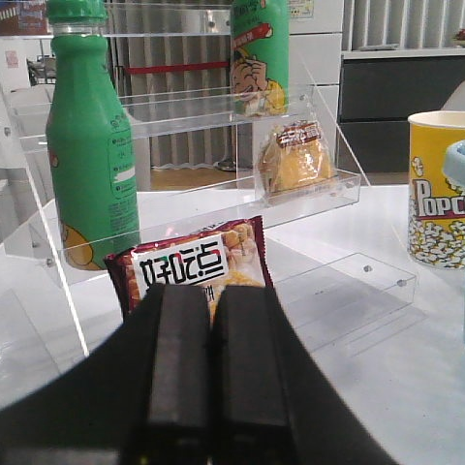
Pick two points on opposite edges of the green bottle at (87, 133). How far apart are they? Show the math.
True size: about 6.3 cm
Edges: (46, 137), (130, 129)
Size in pixels = sqrt((130 - 46)^2 + (137 - 129)^2) = 84 px
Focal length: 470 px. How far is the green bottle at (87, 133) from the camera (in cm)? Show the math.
Distance from the camera = focal length * true size / size in pixels = 470 * 6.3 / 84 = 35.2 cm
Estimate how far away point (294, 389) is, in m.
0.08
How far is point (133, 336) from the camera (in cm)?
9.0
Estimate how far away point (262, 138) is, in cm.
53.7
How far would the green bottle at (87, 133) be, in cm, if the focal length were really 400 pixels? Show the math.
Distance from the camera = focal length * true size / size in pixels = 400 * 6.3 / 84 = 30.0 cm
